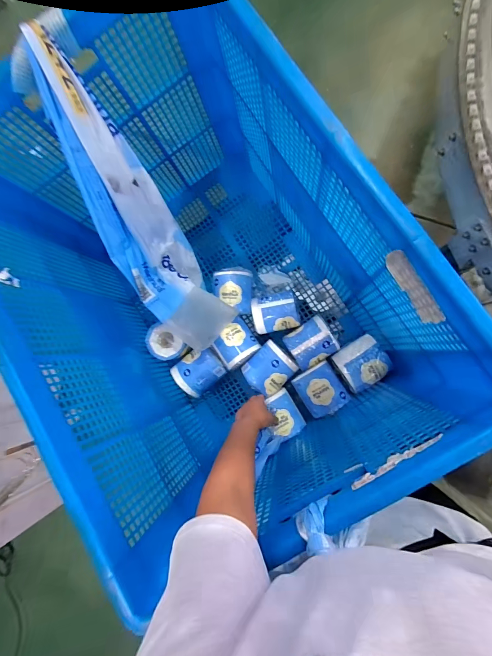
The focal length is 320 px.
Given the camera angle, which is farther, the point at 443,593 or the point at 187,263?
the point at 187,263

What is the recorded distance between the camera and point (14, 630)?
1.560m

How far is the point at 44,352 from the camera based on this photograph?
50.5cm

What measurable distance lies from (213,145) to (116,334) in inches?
21.89

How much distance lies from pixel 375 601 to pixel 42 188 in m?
0.855

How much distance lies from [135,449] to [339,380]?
48.1 cm

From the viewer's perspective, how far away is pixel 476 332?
13.84 inches

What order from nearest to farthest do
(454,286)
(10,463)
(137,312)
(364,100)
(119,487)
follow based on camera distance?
1. (454,286)
2. (119,487)
3. (137,312)
4. (10,463)
5. (364,100)

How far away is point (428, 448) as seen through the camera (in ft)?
1.231

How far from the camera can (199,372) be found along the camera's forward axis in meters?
0.810

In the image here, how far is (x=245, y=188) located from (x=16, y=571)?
81.39 inches

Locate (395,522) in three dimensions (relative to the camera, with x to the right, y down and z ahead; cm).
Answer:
(19.2, 24.9, 40.7)

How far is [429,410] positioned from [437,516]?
138 mm

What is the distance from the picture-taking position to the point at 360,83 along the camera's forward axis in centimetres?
154.8

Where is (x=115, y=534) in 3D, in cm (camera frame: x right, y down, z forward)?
(-18.0, 28.5, 43.8)

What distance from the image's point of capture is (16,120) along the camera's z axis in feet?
1.787

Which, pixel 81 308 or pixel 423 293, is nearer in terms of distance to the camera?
pixel 423 293

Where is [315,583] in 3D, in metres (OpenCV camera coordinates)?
(0.060, 0.220, 0.273)

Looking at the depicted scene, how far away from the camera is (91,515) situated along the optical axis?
427 millimetres

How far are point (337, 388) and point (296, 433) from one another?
0.480 ft

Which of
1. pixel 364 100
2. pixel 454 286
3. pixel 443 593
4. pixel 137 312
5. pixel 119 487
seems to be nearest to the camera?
pixel 443 593

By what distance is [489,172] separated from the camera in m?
0.558

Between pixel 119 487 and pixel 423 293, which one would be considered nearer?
pixel 423 293
